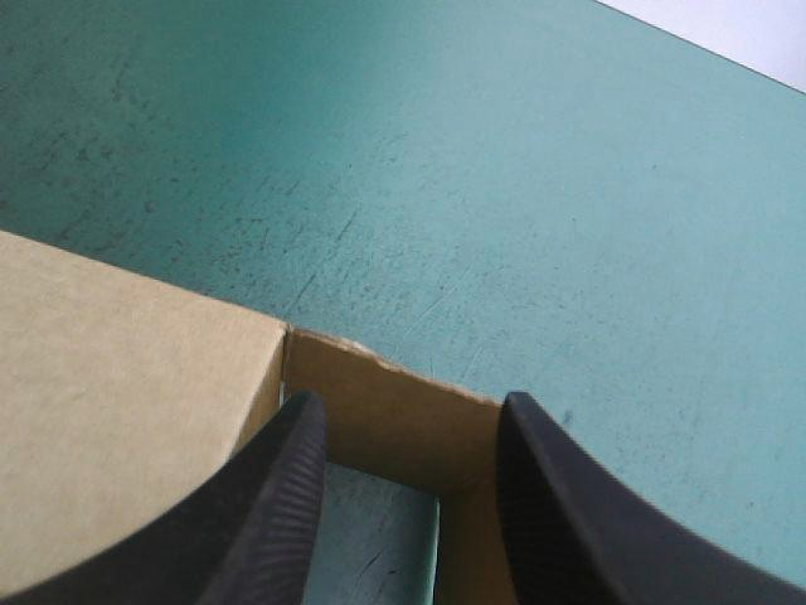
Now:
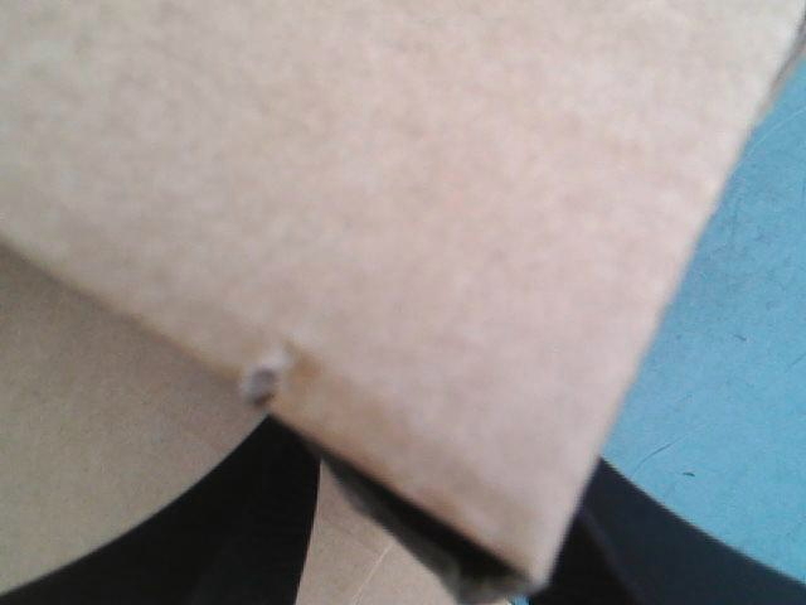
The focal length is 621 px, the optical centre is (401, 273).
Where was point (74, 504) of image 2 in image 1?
out of view
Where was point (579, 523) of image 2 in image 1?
on the gripper
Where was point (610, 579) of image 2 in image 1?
on the gripper
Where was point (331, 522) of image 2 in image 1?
out of view
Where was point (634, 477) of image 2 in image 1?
[354, 579]
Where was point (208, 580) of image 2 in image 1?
on the gripper
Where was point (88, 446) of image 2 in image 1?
out of view
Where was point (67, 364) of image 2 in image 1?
out of view
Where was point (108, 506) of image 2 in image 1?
out of view
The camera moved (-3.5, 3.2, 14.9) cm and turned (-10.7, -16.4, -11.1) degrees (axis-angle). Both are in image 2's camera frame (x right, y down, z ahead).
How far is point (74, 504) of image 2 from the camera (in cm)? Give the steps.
In image 1: out of view, so can't triangulate
Depth by eye ≈ 24.7 cm
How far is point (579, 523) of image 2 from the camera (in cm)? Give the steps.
In image 1: it moves with the camera, so can't triangulate
Depth by eye ≈ 7.8 cm
